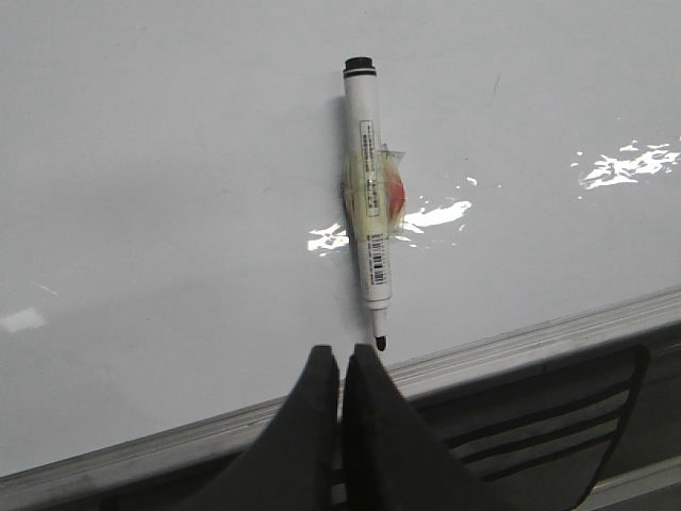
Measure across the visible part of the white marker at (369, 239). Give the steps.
Real size ≈ 14.0 cm
Opposite edges: (355, 57), (378, 348)
Size in pixels = √((378 − 355)² + (348 − 57)²) = 292 px
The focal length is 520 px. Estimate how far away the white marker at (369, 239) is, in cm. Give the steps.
Distance from the camera = focal length × real size ÷ size in pixels = 520 × 14.0 ÷ 292 = 24.9 cm
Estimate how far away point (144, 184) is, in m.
0.256
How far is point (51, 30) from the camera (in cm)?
24.9
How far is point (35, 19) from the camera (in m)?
0.248
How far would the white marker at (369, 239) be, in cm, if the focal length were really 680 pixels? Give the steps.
Distance from the camera = focal length × real size ÷ size in pixels = 680 × 14.0 ÷ 292 = 32.6 cm
